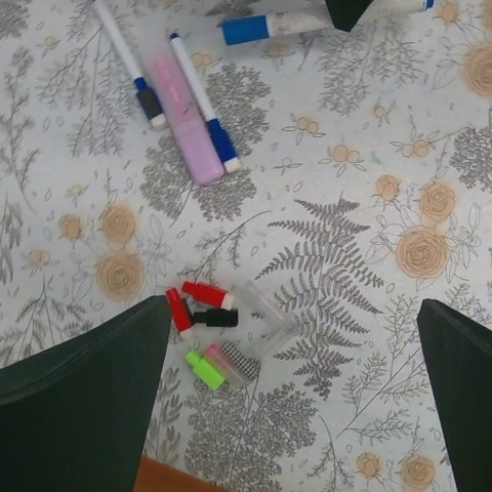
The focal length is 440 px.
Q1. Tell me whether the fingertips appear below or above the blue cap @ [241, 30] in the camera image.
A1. Below

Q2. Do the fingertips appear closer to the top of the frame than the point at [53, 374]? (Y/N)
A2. Y

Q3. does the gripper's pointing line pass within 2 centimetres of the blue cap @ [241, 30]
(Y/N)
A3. N

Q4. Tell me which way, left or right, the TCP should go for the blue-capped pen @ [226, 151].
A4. Left

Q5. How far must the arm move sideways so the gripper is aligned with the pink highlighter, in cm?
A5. Left: 8.1 centimetres

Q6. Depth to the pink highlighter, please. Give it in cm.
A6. 32.3 centimetres

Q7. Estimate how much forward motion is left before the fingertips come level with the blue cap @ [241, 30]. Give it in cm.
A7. 22.0 centimetres

